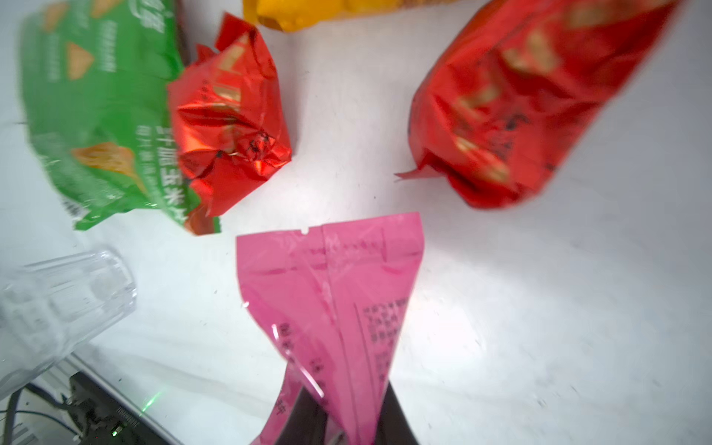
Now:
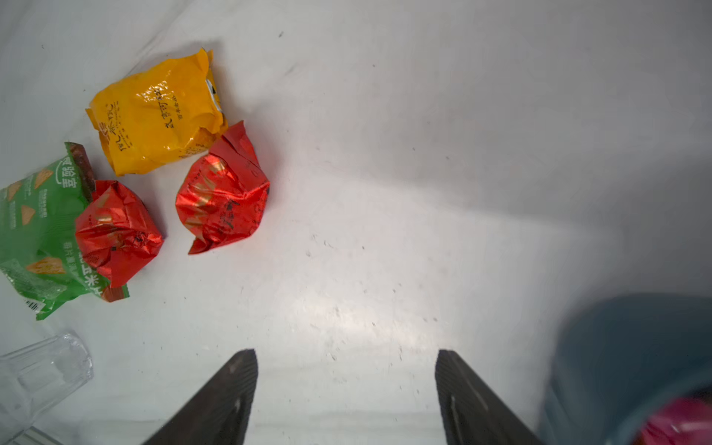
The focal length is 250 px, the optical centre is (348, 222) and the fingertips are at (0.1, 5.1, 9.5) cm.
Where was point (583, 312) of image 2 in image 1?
out of view
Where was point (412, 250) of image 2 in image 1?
out of view
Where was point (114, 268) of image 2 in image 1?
[216, 187]
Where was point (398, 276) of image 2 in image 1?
out of view
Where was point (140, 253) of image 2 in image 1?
[250, 171]
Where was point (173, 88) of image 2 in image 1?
out of view
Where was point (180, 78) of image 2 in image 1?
out of view
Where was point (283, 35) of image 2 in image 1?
out of view
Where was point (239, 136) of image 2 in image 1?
out of view
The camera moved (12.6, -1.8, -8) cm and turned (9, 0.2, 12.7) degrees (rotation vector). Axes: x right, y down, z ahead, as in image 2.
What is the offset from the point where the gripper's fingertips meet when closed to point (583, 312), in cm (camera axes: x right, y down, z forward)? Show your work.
Match in image 1: out of view, so can't triangulate
Depth by eye ≈ 14.1 cm
Right of the camera ≈ 13.3 cm
Down from the camera ≈ 4.8 cm
From the fingertips = (right, down, depth) - fingertips = (13.3, 4.8, 14.1) - (0.1, 5.1, 9.5) = (13.2, -0.3, 4.6) cm
If I closed now, would that point be between the fingertips? no
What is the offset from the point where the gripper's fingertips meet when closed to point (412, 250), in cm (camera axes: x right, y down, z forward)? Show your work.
Match in image 1: out of view, so can't triangulate
Depth by eye ≈ 16.3 cm
Right of the camera = (x - centre x) × depth / focal length = (412 - 348) × 16.3 / 250 = 4.2 cm
Down from the camera = (y - centre y) × depth / focal length = (250 - 222) × 16.3 / 250 = 1.8 cm
From the fingertips = (right, down, depth) - fingertips = (4.2, 1.8, 16.3) - (0.1, 5.1, 9.5) = (4.1, -3.3, 6.8) cm
If I closed now, would that point be between the fingertips? no
